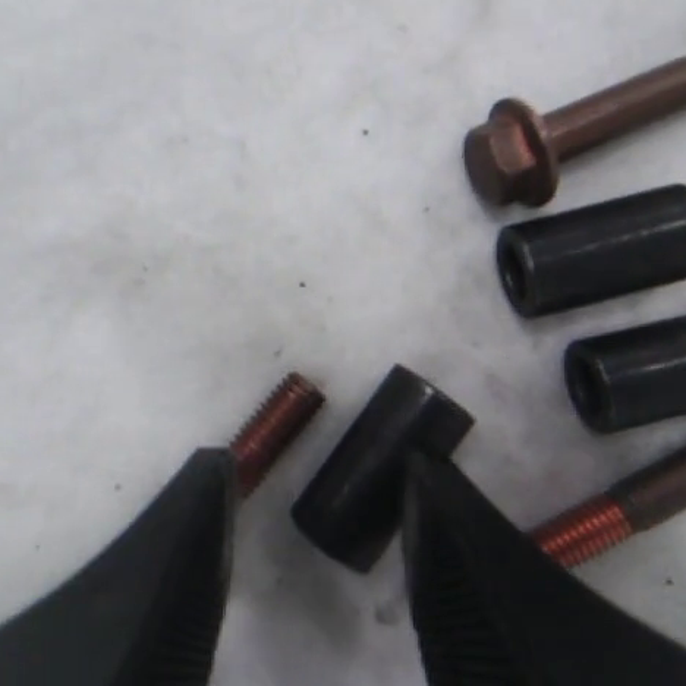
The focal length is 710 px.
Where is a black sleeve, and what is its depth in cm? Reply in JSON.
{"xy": [375, 468], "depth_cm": 12.8}
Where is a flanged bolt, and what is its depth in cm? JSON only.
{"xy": [617, 106], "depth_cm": 13.6}
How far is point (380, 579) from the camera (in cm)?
14.1
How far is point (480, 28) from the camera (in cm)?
14.2
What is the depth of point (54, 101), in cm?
13.5
